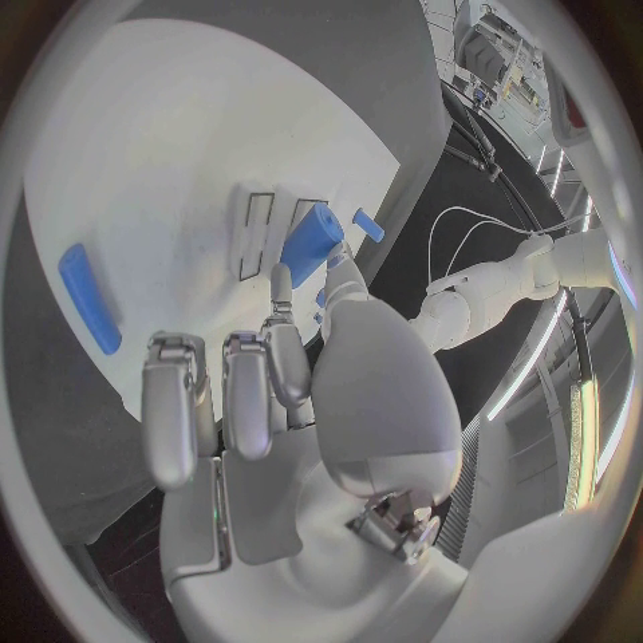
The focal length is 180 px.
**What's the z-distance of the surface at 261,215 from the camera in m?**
0.104 m

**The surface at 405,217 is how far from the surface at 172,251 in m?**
0.647 m

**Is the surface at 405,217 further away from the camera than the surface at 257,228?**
yes

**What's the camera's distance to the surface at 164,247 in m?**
0.074 m

